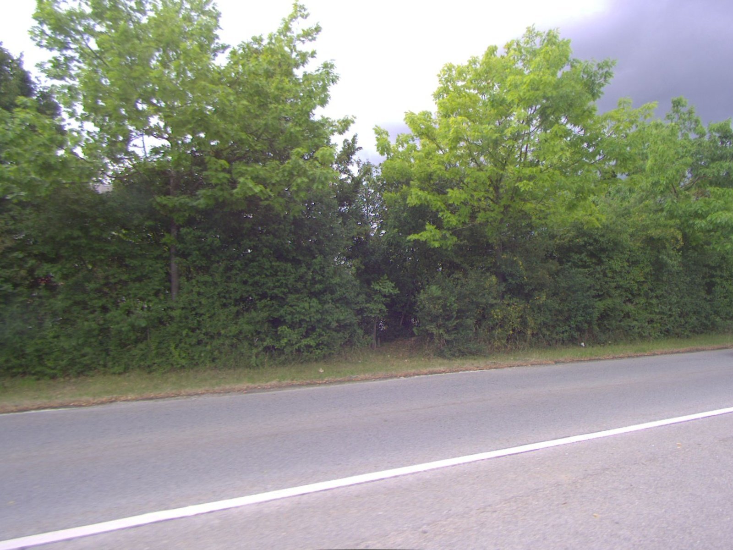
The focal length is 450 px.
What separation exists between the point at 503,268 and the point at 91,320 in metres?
10.0

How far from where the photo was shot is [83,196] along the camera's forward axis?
8.46 metres

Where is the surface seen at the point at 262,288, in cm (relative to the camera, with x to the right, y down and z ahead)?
(-232, 28, 1005)

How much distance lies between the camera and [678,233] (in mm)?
16383

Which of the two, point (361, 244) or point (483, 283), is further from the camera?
point (361, 244)

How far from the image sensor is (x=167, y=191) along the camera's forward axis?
28.2 ft

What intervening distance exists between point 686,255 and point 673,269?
74cm

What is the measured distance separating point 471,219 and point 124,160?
9147mm

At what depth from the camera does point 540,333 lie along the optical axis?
12.8 metres

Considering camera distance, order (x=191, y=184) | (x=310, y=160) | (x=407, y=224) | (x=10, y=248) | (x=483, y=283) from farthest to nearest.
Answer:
1. (x=407, y=224)
2. (x=483, y=283)
3. (x=191, y=184)
4. (x=10, y=248)
5. (x=310, y=160)

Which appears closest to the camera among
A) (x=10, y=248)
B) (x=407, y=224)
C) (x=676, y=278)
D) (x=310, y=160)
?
(x=310, y=160)

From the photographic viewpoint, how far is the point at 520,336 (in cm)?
1244

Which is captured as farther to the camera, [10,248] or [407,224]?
[407,224]

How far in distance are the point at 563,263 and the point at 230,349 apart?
32.8ft

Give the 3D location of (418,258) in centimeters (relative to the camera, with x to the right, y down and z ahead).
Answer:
(187, -57, 1625)

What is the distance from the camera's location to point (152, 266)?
29.2ft

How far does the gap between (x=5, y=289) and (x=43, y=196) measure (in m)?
1.79

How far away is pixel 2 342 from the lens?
821 cm

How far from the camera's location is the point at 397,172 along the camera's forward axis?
41.9ft

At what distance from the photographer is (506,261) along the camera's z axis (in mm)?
12491

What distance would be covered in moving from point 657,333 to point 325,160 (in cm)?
1308

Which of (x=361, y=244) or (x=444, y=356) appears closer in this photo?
(x=444, y=356)

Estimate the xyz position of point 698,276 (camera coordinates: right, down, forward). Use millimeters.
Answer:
(12814, 67, 17276)
